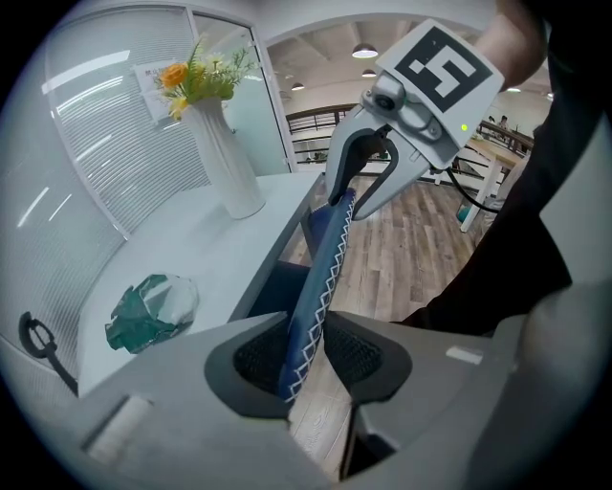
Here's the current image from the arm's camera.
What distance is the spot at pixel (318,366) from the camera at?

approx. 632 mm

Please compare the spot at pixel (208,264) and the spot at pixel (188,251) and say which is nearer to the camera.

the spot at pixel (208,264)

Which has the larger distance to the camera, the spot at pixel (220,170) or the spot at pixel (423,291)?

the spot at pixel (423,291)

